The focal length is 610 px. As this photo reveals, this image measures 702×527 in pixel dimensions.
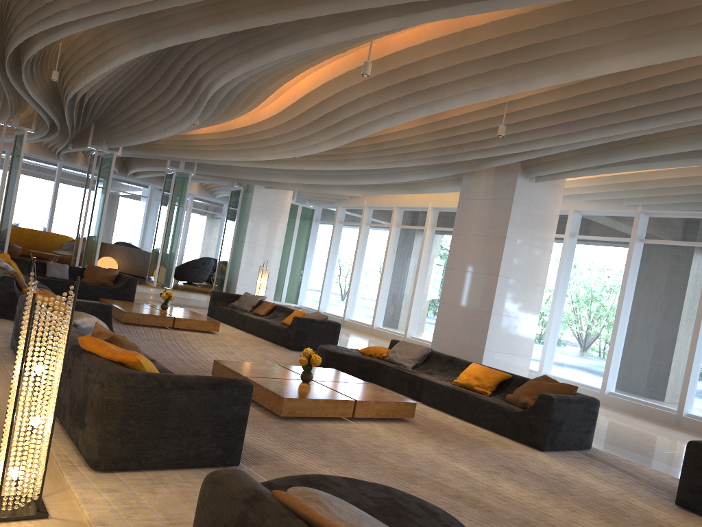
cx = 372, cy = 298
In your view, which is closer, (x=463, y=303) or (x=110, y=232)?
(x=463, y=303)

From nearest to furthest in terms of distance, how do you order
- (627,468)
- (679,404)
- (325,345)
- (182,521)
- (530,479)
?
(182,521) → (530,479) → (627,468) → (325,345) → (679,404)

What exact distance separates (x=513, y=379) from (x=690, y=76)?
372 centimetres

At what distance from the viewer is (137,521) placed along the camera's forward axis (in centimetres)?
297

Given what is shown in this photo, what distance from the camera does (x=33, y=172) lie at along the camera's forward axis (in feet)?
68.2

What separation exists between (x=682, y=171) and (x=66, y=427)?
29.6 feet

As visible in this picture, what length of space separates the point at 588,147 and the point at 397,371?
13.1 feet

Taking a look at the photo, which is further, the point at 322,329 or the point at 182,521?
the point at 322,329

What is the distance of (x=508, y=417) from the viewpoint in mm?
6485

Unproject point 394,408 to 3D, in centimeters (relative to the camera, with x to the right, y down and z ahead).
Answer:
(23, 112, 620)

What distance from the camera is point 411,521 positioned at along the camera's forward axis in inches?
109

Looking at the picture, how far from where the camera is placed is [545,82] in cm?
578

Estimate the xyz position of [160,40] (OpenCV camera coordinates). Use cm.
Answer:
(-238, -289, 681)

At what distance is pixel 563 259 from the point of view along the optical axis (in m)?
11.8

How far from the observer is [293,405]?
17.9 ft

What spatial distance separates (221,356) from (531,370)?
663cm

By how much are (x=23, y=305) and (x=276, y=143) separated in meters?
6.70

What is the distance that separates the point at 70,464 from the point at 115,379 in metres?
0.59

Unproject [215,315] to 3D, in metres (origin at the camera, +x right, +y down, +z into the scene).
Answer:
(-3.28, 0.35, 12.73)

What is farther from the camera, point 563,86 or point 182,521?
point 563,86

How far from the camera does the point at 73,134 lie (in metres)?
15.2

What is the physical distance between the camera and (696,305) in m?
9.98

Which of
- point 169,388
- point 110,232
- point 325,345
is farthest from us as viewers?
point 110,232
